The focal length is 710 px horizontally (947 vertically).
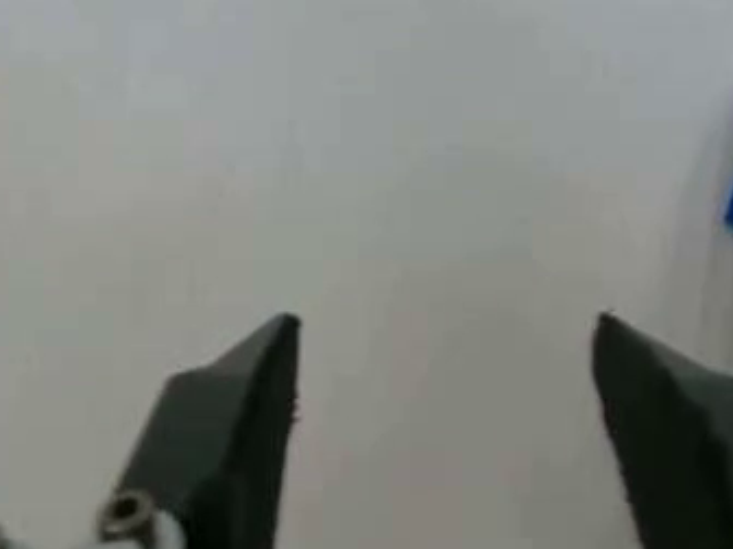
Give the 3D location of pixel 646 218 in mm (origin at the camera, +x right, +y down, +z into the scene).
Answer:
(175, -25, 439)

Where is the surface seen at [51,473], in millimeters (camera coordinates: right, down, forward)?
(-221, 106, 496)

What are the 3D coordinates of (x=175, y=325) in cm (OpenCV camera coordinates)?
(-12.5, 2.6, 47.0)

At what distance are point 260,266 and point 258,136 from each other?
0.062 m

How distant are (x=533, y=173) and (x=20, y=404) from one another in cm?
36.1

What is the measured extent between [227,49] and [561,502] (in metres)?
0.311

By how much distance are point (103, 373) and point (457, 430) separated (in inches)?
9.45

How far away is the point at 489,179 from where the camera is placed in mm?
441

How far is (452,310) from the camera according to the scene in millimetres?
457

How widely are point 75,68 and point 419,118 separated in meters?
0.209

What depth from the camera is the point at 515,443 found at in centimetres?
47.2

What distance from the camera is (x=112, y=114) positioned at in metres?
0.447

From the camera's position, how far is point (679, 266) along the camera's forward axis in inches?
17.46

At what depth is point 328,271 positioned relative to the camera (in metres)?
0.457

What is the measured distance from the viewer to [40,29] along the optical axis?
1.443 feet

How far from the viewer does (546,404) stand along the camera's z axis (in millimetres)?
465

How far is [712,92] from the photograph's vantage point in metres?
0.424

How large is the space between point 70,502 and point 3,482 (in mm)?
49
